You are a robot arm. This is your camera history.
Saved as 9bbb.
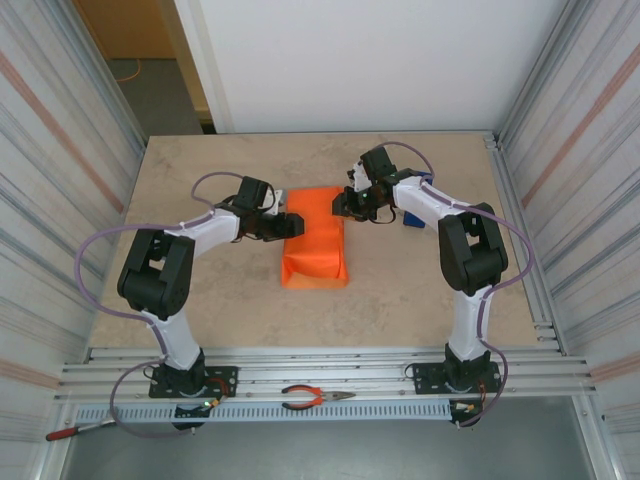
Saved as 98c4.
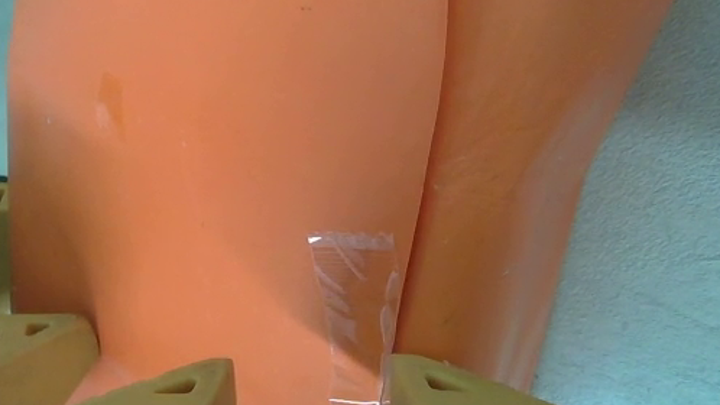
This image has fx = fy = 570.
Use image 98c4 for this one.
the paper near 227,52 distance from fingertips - 2 inches.
